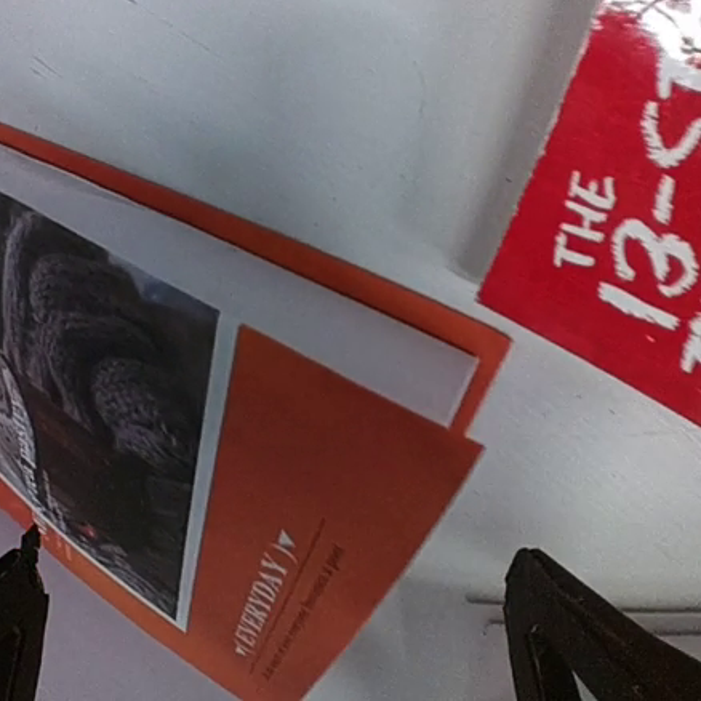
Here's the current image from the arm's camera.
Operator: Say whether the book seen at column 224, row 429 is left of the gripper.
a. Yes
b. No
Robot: a.
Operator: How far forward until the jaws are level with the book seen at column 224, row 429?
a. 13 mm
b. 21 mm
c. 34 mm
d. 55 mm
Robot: c.
